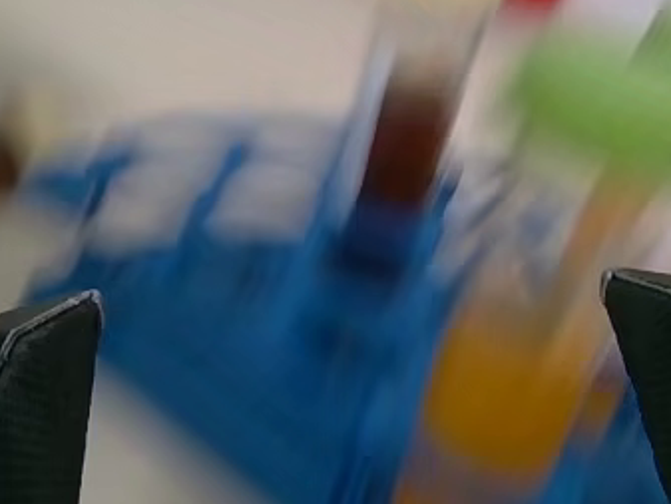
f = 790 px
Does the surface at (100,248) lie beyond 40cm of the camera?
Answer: No.
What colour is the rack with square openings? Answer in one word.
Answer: Blue
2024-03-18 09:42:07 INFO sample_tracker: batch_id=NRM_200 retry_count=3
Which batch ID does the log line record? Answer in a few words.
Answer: NRM_200
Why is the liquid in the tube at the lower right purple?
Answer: The liquid in that tube is not purple; it is yellow-orange.
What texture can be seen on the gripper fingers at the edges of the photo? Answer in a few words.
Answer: A fine, fabric-like texture
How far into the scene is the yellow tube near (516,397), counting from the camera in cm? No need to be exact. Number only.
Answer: 14
